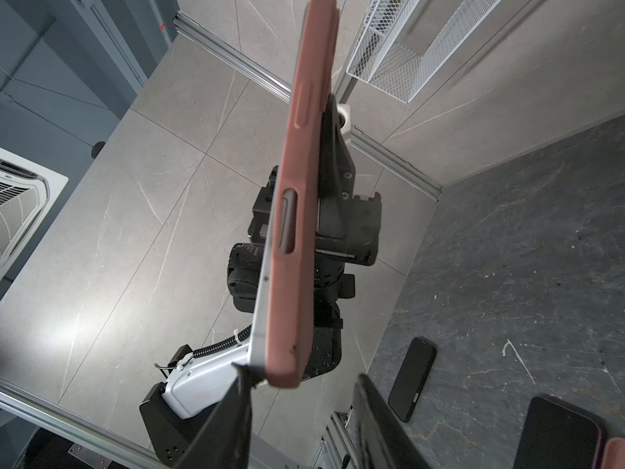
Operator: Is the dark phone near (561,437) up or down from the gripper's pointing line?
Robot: Down.
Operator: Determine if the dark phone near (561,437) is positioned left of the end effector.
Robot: No.
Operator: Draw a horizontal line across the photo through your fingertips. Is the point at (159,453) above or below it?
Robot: Below.
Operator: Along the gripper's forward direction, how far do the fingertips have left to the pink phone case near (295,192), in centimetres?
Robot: 2.4 cm.
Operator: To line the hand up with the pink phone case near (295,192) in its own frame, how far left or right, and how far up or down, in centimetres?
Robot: 0.2 cm to the left and 5.9 cm up.
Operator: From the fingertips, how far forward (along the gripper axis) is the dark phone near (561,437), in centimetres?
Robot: 10.4 cm.
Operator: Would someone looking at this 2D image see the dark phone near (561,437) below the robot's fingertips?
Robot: Yes.
